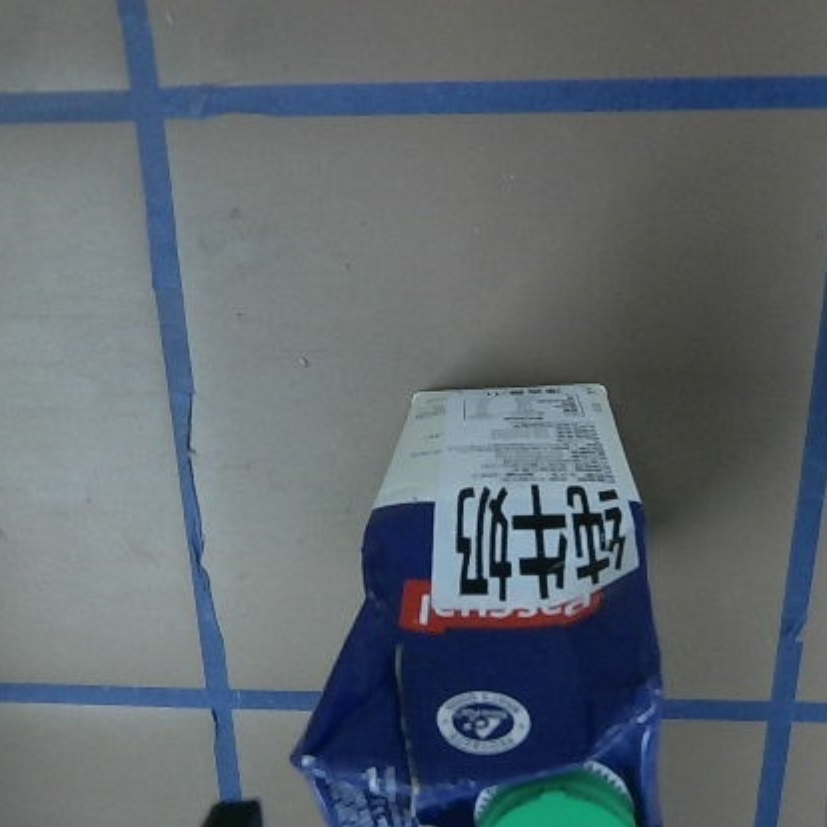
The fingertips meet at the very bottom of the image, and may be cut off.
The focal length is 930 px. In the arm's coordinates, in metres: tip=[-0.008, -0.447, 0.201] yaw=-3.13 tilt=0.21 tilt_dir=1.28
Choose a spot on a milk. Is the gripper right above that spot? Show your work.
Milk: at (518, 662)
Spot straight below the gripper: (539, 781)
Gap right in the image: about -0.004 m
Gap up in the image: about 0.008 m
Image right, in the arm's axes = (cos(yaw), sin(yaw)) = (cos(-3.13), sin(-3.13)) = (-1.000, -0.012)
Image up, in the arm's axes = (-sin(yaw), cos(yaw)) = (0.012, -1.000)
Move = gap right * image right + gap up * image up = -0.004 * (-1.000, -0.012) + 0.008 * (0.012, -1.000) = (0.004, -0.008) m
Goal = tip + move = (-0.008, -0.447) + (0.004, -0.008) = (-0.004, -0.455) m
Length of the move = sqrt(0.004^2 + (-0.008)^2) = 0.009 m
Lined up (within 0.02 m)? 0.009 < 0.02, so yes
